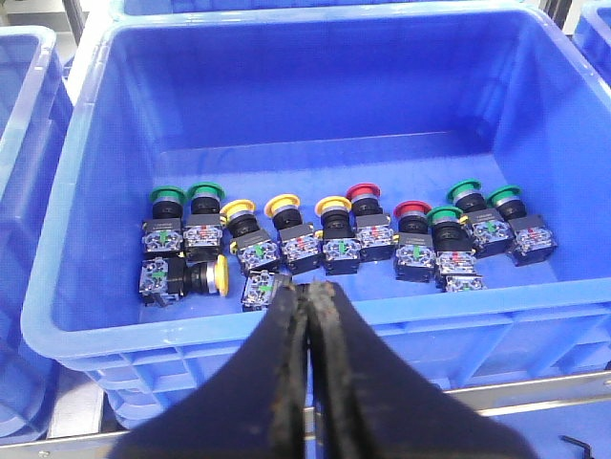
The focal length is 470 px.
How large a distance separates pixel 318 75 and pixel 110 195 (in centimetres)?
24.5

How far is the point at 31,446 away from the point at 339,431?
1.241 ft

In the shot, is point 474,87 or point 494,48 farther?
point 474,87

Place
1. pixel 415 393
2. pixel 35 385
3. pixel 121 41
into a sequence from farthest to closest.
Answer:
1. pixel 121 41
2. pixel 35 385
3. pixel 415 393

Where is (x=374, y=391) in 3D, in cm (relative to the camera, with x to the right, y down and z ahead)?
(1.0, 2.6, 6.7)

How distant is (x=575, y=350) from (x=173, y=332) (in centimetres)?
29.6

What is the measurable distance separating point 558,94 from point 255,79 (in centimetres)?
29.2

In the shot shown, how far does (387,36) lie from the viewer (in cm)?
47.4

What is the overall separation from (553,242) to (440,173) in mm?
144

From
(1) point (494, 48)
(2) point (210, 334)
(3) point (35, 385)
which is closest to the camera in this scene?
(2) point (210, 334)

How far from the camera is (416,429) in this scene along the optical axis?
5.6 cm

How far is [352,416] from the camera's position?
6.0 cm

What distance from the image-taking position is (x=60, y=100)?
1.379 feet

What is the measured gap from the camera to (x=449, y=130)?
0.590 m

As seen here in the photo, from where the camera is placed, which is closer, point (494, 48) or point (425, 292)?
point (425, 292)

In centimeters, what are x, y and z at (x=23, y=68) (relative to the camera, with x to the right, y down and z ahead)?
(-26.4, -13.2, 44.3)

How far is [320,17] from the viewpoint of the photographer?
453 mm

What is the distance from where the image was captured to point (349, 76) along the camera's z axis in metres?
0.504

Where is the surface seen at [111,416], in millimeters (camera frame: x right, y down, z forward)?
(-149, 158, 363)

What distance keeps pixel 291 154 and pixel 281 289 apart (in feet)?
1.506

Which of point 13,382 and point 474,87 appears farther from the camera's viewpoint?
point 474,87

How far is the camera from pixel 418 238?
17.83 inches

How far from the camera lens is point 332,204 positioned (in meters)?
0.480
